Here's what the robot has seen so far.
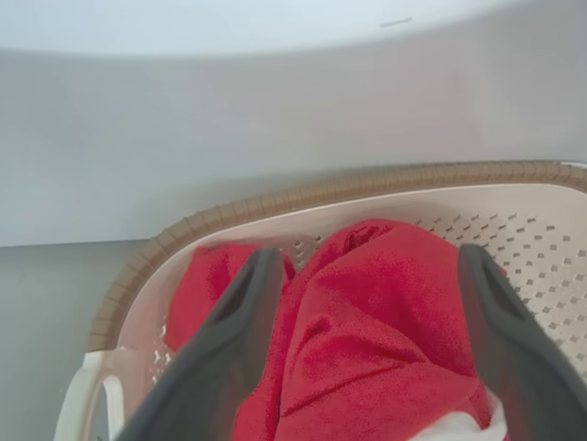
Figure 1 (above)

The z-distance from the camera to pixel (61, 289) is 14.5 inches.
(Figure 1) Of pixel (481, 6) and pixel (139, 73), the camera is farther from pixel (139, 73).
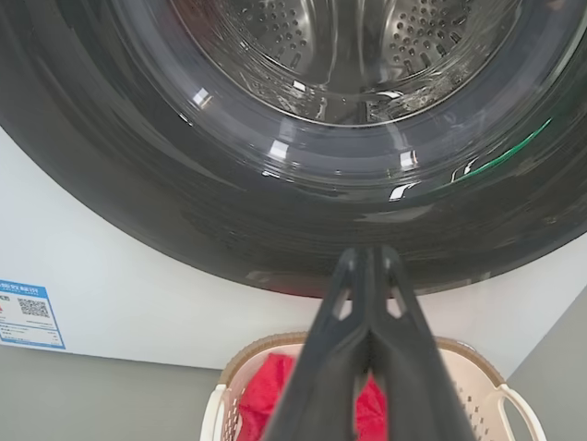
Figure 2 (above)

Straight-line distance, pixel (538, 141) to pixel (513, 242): 3.2 inches.
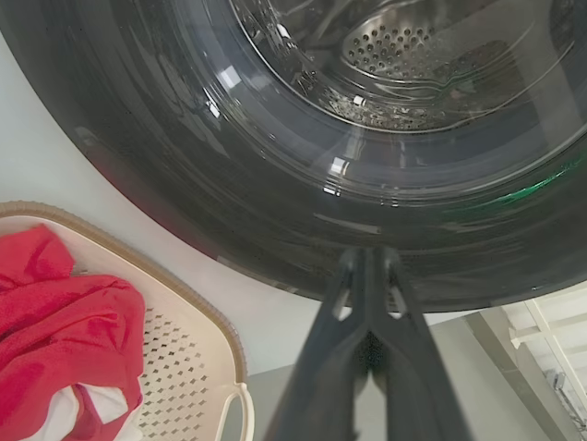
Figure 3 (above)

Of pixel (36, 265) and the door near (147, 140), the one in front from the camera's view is the door near (147, 140).
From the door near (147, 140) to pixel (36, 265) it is 6.1 inches.
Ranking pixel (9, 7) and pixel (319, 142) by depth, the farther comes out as pixel (319, 142).
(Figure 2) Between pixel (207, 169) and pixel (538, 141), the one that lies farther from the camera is pixel (207, 169).
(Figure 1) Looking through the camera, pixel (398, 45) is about 6.0 inches away.
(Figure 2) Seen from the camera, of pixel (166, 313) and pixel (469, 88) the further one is pixel (166, 313).
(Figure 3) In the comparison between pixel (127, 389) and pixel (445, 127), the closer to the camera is pixel (445, 127).
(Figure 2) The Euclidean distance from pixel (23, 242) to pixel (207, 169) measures 8.3 inches.
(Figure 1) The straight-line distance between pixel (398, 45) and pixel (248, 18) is 2.1 inches.
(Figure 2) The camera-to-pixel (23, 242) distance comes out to 17.4 inches.
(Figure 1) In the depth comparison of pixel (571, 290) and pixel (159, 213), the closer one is pixel (571, 290).
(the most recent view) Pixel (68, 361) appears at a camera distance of 14.4 inches.
